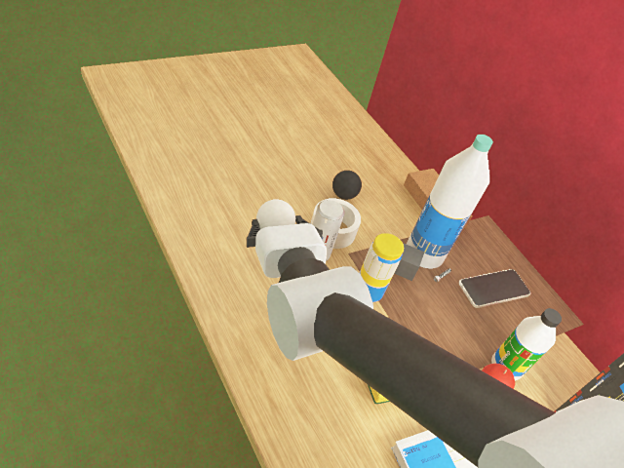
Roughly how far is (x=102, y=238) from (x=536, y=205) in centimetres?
146.2

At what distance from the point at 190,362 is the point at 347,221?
829 millimetres

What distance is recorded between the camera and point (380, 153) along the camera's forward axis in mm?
1393

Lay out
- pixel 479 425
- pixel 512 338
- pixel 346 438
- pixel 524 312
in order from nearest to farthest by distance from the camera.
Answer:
pixel 479 425 < pixel 346 438 < pixel 512 338 < pixel 524 312

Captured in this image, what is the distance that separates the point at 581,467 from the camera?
1.289ft

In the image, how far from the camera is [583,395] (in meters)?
0.896

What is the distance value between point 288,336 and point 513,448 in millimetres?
347

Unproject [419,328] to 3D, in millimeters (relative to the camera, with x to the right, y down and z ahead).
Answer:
(207, 181, 1049)

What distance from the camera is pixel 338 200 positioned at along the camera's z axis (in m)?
1.176

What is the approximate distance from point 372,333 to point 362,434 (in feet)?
1.148

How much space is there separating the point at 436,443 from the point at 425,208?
0.442 m

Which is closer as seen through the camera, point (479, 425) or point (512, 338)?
point (479, 425)

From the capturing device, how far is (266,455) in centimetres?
83.4

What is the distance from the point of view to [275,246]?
2.661ft

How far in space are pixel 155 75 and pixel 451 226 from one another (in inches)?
34.45

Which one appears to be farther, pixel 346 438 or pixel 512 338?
pixel 512 338

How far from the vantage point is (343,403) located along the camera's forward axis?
3.005 feet

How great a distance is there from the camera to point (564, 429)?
42.2 centimetres

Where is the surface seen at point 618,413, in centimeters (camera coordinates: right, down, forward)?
(24.5, 14.4, 43.7)

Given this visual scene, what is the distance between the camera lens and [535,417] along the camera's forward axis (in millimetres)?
455

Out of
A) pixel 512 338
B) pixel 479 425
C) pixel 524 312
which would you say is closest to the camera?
pixel 479 425

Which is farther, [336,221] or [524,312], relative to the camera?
[524,312]

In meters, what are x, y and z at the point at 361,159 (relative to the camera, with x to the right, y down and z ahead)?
(0.123, -0.186, 1.362)
